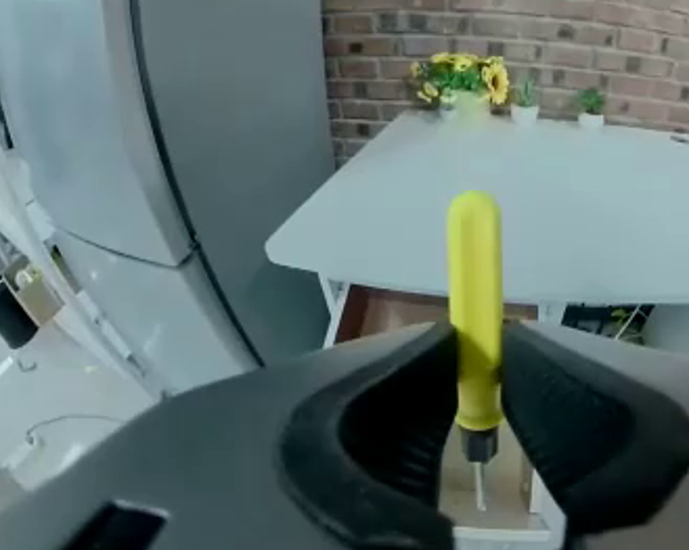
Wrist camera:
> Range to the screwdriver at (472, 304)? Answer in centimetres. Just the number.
9.8
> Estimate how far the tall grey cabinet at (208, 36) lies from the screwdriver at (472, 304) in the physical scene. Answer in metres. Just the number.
0.505
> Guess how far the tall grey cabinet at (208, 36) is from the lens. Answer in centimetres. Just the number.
38.4
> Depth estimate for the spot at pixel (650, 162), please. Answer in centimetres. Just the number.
36.5
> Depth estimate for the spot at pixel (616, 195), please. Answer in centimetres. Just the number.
32.3
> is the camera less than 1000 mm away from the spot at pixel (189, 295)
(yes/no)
Yes
